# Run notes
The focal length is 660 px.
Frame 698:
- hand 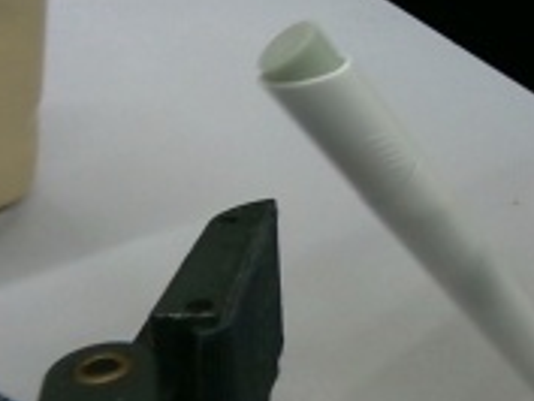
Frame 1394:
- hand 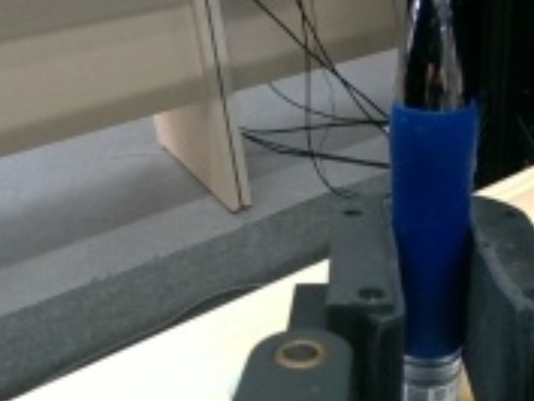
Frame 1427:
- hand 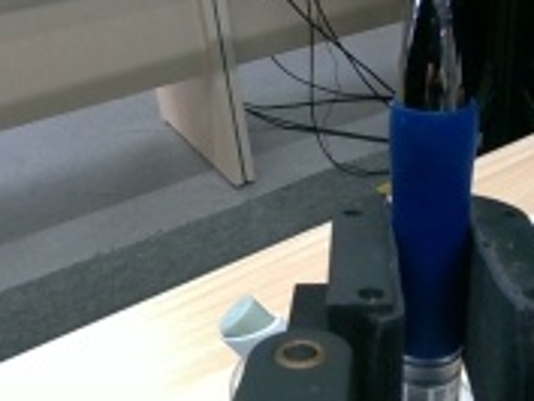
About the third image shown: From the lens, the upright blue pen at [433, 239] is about 0.092 m away.
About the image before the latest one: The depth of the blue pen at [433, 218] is 0.091 m.
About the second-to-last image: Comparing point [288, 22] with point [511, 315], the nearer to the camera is point [511, 315].
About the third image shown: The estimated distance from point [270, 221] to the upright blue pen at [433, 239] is 1.603 m.
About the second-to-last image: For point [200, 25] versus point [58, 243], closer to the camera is point [200, 25].
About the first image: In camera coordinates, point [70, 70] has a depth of 0.349 m.
